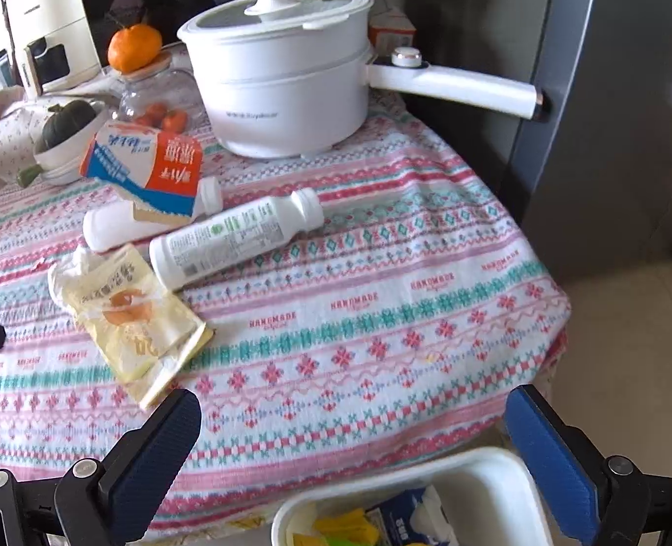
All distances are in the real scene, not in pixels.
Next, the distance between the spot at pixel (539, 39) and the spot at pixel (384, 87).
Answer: I get 8 in.
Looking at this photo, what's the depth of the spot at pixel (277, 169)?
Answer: 16 in.
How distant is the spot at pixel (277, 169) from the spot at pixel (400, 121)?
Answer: About 8 in apart.
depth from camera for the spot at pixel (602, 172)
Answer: Somewhere near 15 in.
